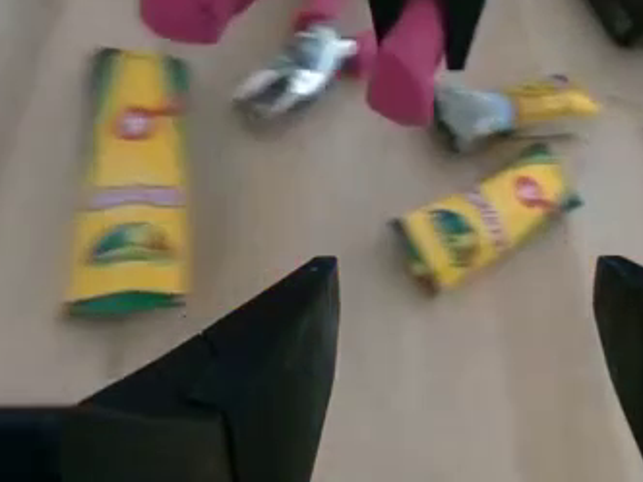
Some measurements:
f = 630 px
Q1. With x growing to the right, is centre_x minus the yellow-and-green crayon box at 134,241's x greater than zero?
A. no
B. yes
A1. B.

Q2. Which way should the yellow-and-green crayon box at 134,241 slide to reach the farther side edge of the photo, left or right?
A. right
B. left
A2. A.

